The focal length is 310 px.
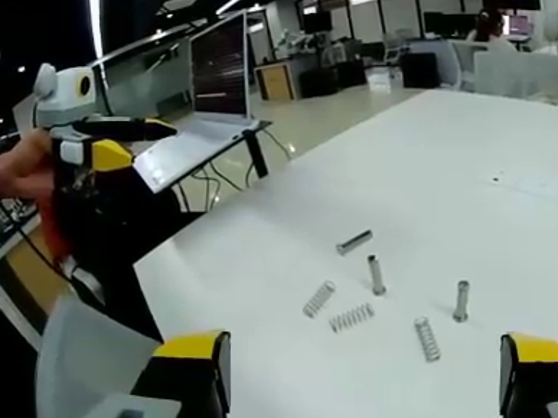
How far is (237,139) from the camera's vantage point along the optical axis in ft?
2.003

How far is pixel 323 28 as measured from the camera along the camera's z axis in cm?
489.0

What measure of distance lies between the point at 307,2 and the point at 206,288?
671.5 cm

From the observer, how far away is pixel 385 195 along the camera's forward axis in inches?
20.81

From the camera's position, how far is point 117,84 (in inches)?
203.68

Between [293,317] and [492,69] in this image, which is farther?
[492,69]

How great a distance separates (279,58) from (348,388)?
579.0 cm

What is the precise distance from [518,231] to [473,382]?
248 mm

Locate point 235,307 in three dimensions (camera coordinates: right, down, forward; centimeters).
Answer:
(-6.6, 13.7, 41.5)

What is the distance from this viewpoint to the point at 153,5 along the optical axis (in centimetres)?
441.8

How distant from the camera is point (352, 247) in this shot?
0.439m

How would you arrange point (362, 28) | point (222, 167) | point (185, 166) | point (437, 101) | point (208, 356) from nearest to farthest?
1. point (208, 356)
2. point (185, 166)
3. point (437, 101)
4. point (222, 167)
5. point (362, 28)

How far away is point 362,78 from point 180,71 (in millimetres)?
3675

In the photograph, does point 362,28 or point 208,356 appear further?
point 362,28

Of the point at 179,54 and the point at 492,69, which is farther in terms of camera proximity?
the point at 179,54

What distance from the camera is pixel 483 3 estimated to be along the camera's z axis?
212.0 cm

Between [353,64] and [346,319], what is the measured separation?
5.336 m

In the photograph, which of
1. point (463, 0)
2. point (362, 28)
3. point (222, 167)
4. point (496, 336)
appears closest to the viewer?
point (496, 336)

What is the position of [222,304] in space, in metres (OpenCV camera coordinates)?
(-0.087, 0.137, 0.427)

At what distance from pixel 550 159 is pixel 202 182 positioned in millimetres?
2952

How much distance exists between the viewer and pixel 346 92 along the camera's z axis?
15.954ft

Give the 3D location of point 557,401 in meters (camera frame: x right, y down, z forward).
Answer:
(0.094, 0.074, 0.058)

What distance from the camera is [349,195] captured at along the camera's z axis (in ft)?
1.862
